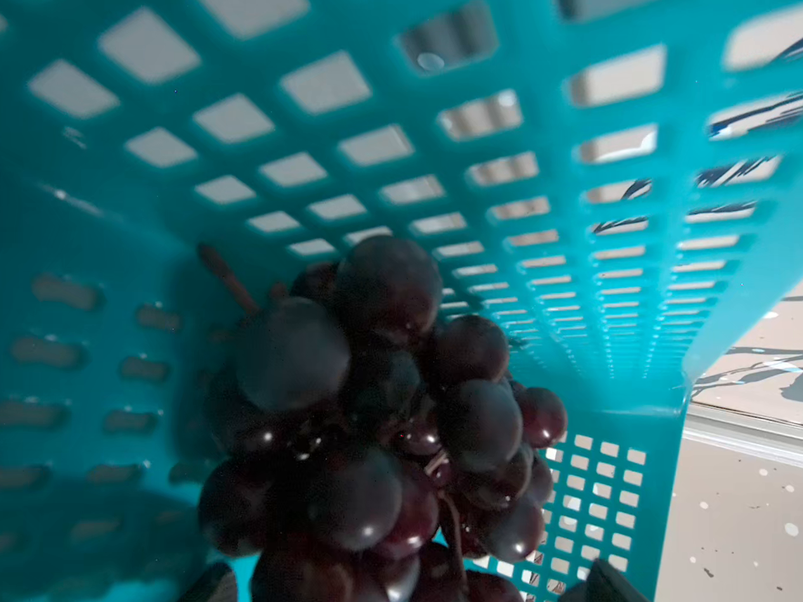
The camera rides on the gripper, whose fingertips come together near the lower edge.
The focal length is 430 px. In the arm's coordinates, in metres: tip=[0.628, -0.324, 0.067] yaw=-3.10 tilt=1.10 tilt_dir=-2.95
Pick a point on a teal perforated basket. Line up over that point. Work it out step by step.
Teal perforated basket: pixel (59, 120)
Going straight down, the gripper lands at: (406, 576)
Gap right in the picture ≈ -0.033 m
Gap up in the picture ≈ 0.085 m
Picture right, in the arm's axes = (cos(yaw), sin(yaw)) = (cos(-3.10), sin(-3.10)) = (-0.999, -0.042)
Picture up, in the arm's axes = (-sin(yaw), cos(yaw)) = (0.042, -0.999)
Move = gap right × picture right + gap up × picture up = -0.033 × (-0.999, -0.042) + 0.085 × (0.042, -0.999) = (0.037, -0.084) m
Target = tip + move = (0.628, -0.324) + (0.037, -0.084) = (0.665, -0.408) m
Distance to move = √(0.037² + (-0.084)²) = 0.092 m
Lined up before the move (within 0.02 m)? 0.092 ≥ 0.02, so no
